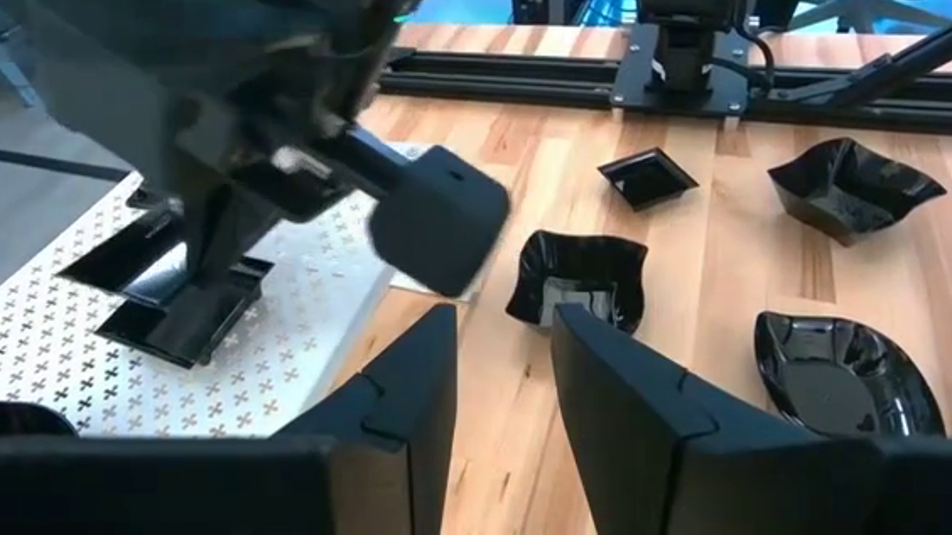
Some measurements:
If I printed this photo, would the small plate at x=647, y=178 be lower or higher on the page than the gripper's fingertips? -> Higher.
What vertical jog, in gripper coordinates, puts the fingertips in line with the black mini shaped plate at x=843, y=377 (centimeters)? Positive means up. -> -13.0
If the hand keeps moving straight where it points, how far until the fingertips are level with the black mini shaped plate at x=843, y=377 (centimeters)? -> 17.4
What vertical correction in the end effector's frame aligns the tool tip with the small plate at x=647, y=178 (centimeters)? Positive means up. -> -6.0
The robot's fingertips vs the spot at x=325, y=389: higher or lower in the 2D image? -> Higher.
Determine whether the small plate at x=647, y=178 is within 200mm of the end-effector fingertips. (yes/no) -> No.
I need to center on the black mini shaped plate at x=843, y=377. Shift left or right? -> right
